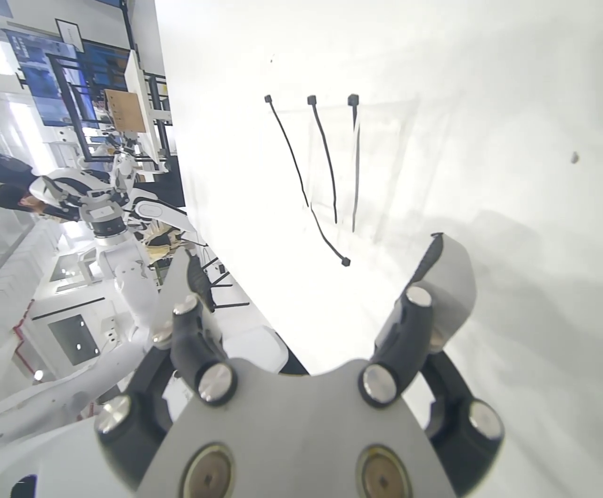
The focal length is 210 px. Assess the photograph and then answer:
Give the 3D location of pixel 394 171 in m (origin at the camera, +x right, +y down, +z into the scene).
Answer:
(0.052, -0.041, 0.139)

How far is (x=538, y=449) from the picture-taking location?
105mm

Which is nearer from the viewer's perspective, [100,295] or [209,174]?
[209,174]

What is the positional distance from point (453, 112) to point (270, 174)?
20.8 cm

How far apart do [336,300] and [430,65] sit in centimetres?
19.4

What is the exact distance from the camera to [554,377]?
9.6 cm

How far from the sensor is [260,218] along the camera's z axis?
0.327 meters

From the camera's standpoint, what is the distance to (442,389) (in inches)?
3.02

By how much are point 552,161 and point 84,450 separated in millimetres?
688

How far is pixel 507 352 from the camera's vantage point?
0.357ft

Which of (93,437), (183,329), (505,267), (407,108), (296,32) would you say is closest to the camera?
(183,329)

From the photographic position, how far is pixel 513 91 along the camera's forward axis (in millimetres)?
91

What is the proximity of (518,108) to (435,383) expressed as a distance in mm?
119

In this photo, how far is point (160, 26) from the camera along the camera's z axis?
1.608 feet

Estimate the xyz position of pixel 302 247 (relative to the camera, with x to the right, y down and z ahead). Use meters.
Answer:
(-0.017, 0.017, 0.247)

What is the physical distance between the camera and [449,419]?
6.7cm

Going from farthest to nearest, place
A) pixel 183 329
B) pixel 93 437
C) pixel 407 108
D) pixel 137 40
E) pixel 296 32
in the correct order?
pixel 137 40
pixel 93 437
pixel 296 32
pixel 407 108
pixel 183 329

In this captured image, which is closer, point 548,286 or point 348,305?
point 548,286

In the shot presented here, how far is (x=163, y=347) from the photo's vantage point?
7.9 cm

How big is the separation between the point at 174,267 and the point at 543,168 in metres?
0.172

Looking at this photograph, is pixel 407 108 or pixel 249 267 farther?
pixel 249 267

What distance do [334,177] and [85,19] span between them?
5453mm

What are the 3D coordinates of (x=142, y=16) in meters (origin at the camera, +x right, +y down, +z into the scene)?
(-2.422, -3.004, 2.884)
